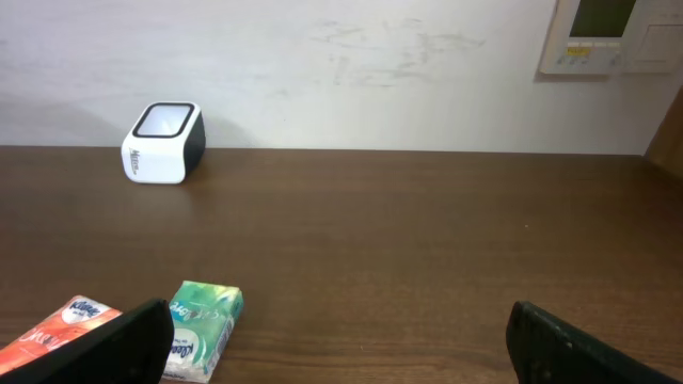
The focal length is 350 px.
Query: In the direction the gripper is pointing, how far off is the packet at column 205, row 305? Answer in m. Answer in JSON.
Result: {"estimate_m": 0.141}
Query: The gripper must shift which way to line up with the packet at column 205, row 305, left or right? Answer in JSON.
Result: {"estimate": "left"}
